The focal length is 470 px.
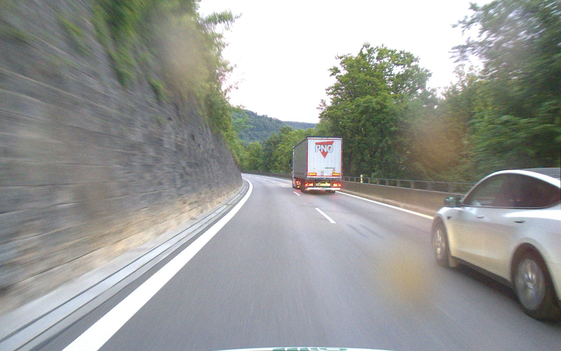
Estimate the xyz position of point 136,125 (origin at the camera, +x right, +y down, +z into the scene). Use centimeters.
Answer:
(-343, -104, 1092)

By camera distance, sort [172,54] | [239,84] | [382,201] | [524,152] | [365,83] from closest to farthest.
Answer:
[172,54]
[524,152]
[382,201]
[239,84]
[365,83]

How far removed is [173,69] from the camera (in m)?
19.1

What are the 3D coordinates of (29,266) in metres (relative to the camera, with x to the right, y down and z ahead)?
(-2.89, 1.01, 5.33)

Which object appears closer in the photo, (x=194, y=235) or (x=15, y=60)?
(x=15, y=60)

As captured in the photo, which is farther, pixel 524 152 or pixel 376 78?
pixel 376 78

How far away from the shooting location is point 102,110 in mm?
8905

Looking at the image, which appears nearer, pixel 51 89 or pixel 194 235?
pixel 51 89

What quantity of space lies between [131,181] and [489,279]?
270 inches

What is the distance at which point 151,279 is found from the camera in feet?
21.9

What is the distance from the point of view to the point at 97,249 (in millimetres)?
7235

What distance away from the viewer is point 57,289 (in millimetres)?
5744

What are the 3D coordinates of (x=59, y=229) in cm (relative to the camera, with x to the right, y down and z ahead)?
(-296, 71, 618)

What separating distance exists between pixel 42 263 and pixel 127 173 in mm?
4051

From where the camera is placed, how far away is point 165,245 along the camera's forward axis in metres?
9.80

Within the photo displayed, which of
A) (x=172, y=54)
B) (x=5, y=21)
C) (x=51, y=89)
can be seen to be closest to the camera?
(x=5, y=21)

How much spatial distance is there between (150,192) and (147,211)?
2.23ft

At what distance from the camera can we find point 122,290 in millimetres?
6031

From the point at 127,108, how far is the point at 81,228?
14.3 ft

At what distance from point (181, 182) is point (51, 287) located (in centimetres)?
891

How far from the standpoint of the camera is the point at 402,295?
5998 millimetres

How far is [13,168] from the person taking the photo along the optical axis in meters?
5.43

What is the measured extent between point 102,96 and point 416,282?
21.4ft
